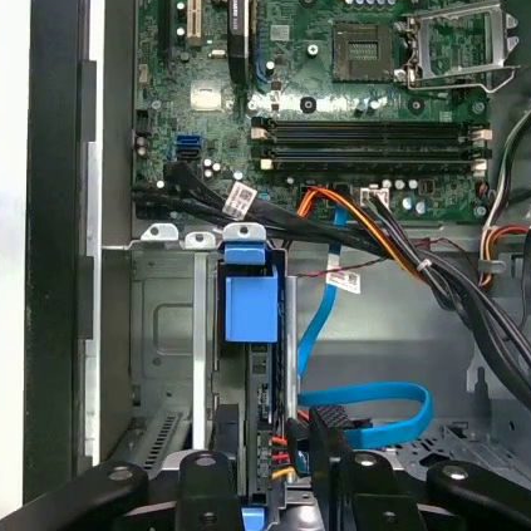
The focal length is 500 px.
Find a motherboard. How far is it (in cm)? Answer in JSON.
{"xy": [279, 82], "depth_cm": 34.4}
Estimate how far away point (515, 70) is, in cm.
32.0
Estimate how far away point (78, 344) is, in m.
0.188
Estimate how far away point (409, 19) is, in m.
0.343
